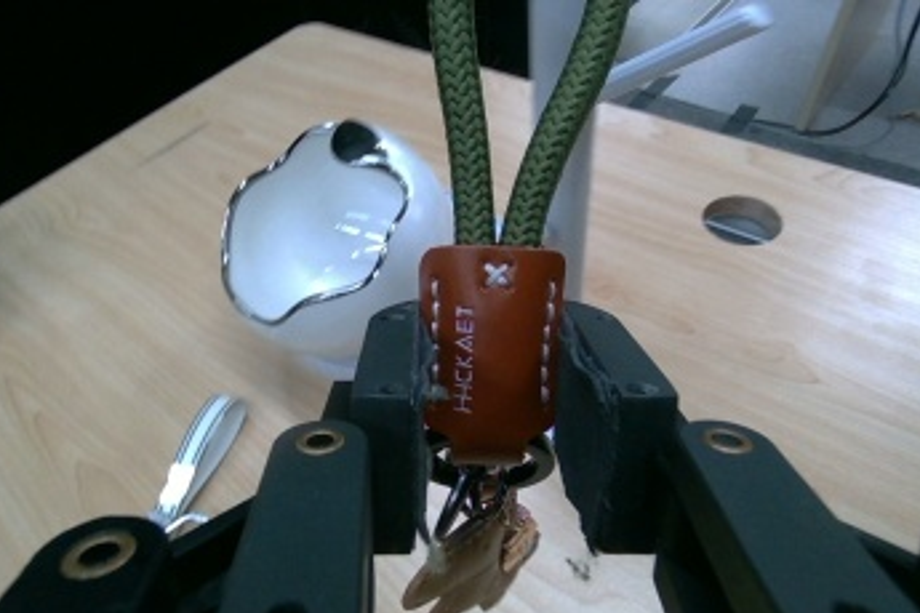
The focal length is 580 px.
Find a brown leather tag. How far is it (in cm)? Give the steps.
Position in the image: (492, 286)
Endpoints: (492, 246), (492, 465)
Size in pixels = 465 - 246 = 219 px
Real size ~ 3.5 cm
Depth = focal length * real size / size in pixels = 580 * 3.5 / 219 = 9.3 cm
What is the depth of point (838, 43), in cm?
134.9
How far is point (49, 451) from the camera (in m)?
0.351
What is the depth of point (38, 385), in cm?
38.6
